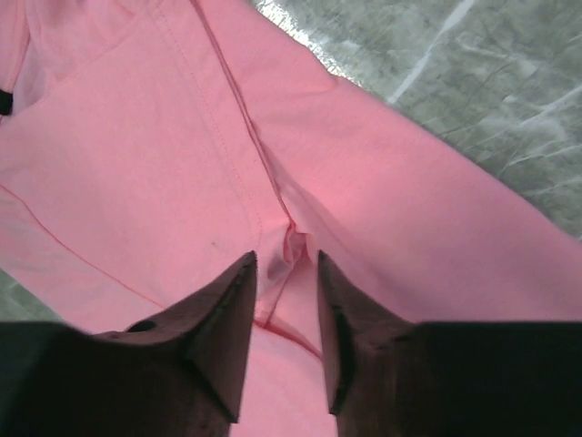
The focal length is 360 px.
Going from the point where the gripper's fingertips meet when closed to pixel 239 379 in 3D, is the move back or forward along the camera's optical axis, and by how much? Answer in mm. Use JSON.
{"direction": "back", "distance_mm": 47}

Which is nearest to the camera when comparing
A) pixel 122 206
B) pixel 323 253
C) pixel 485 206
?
pixel 323 253

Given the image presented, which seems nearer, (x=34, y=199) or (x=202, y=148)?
(x=202, y=148)

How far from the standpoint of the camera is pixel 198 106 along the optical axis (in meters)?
0.194

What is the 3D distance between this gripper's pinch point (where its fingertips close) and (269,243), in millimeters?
48

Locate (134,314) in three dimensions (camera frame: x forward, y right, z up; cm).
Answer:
(23.5, -10.9, -6.5)

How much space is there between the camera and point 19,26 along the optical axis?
0.219m

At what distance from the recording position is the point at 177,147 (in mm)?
203

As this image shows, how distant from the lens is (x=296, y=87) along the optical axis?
0.183 m

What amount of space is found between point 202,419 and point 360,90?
0.153 m

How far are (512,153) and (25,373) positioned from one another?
186 mm

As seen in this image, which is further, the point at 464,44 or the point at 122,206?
the point at 122,206

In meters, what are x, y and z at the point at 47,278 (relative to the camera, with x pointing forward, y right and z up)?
(0.247, -0.175, -0.043)

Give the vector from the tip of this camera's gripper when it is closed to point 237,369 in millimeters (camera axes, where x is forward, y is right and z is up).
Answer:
(-51, -11, -24)

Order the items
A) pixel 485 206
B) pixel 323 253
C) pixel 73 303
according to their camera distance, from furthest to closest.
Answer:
pixel 73 303 > pixel 485 206 > pixel 323 253

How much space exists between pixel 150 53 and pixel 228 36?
0.047 meters

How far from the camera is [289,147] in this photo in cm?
18.8

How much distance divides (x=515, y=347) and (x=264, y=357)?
20.0 cm

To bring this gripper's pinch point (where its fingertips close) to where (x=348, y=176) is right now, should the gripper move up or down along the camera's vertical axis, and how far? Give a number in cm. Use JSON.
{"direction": "up", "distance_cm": 3.9}

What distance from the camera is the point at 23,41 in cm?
22.0

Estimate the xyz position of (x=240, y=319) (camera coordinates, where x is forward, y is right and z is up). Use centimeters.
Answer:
(10.2, -1.6, -2.9)

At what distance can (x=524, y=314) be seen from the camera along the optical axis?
0.171 metres

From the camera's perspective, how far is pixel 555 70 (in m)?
0.154

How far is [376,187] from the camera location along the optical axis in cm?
18.0

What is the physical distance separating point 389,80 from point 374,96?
10 mm

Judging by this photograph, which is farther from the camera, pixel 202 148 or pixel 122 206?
pixel 122 206

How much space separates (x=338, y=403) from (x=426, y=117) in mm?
146
